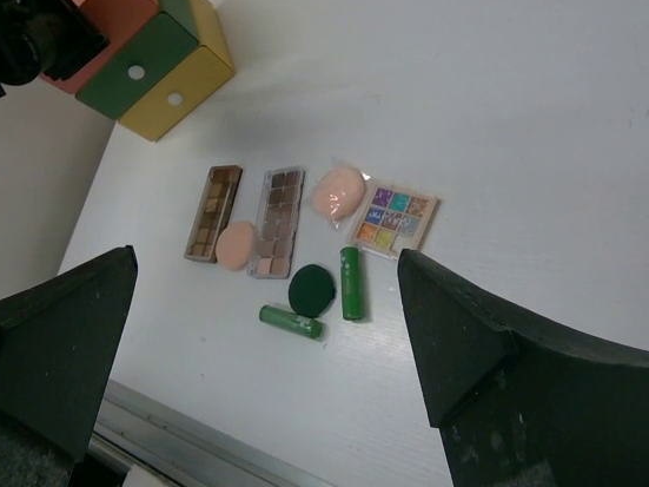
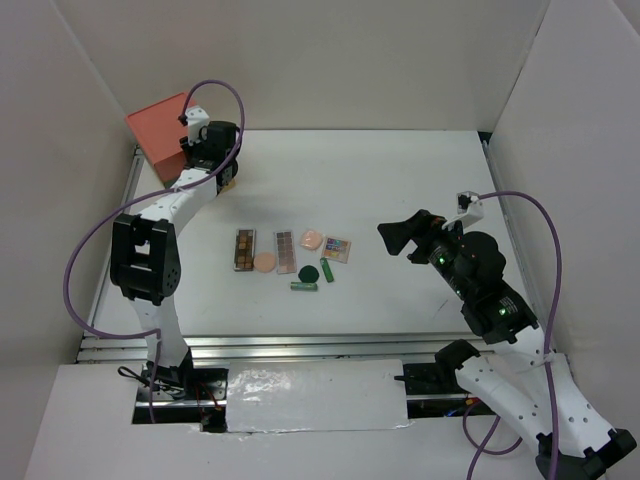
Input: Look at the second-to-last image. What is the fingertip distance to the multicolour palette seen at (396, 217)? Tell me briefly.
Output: Approximately 31 cm.
